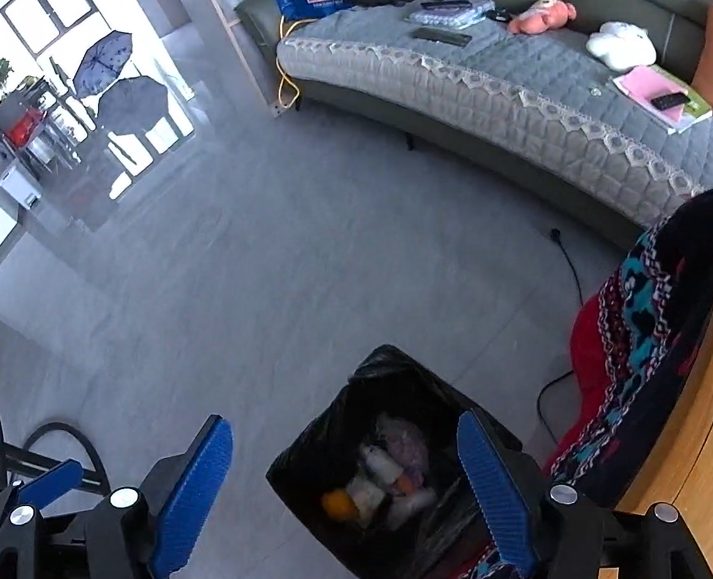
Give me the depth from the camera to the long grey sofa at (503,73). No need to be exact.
About 72 cm
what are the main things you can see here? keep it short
a sofa, a lined trash bin, umbrellas, soft toys, a cable, patterned cloth and gripper fingers
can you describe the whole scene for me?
it's a room with a shiny grey floor, seen from above at a tilt, with blue-padded gripper fingers along the bottom. a bin lined with a black bag sits in front with some rubbish in it, and a sofa with a quilted cover runs across the top right with soft toys and other bits on it. bright light comes in at the top left, where there are two dark umbrellas open on the floor.
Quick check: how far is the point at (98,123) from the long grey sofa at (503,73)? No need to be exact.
About 351 cm
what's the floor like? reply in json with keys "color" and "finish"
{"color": "grey", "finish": "smooth and shiny"}
